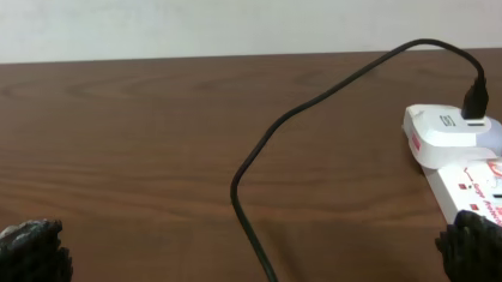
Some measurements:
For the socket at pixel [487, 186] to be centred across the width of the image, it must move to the left.
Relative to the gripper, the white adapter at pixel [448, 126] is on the right.
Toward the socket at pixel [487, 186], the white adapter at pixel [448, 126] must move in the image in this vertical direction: down.
